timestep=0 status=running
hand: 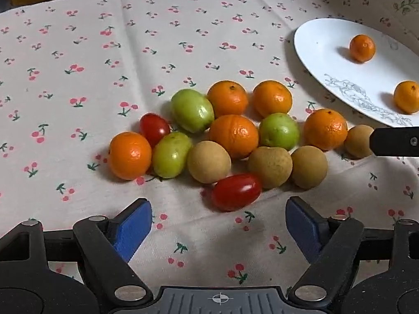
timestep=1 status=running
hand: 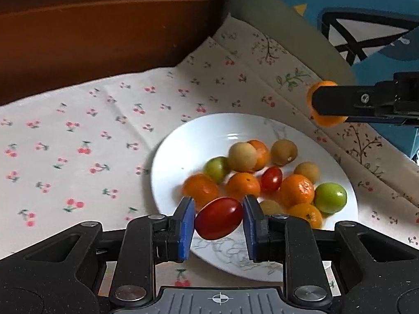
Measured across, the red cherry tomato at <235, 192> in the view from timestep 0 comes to 0.8 in.
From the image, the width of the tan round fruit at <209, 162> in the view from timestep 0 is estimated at 1.0 in.
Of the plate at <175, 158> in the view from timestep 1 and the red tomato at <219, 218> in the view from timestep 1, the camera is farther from the plate.
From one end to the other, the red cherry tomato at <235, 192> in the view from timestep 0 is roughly 1.2 in.
